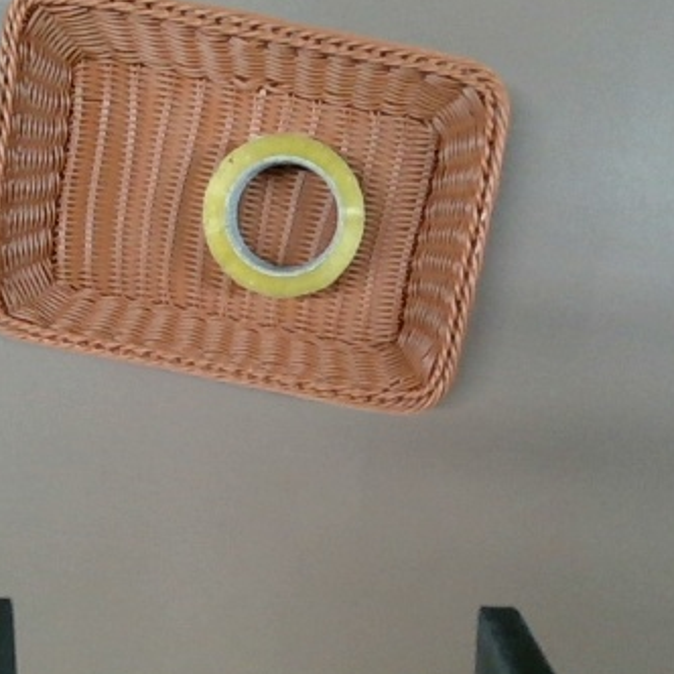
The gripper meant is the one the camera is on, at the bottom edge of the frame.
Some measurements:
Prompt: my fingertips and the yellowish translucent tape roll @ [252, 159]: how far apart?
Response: approximately 42.1 centimeters

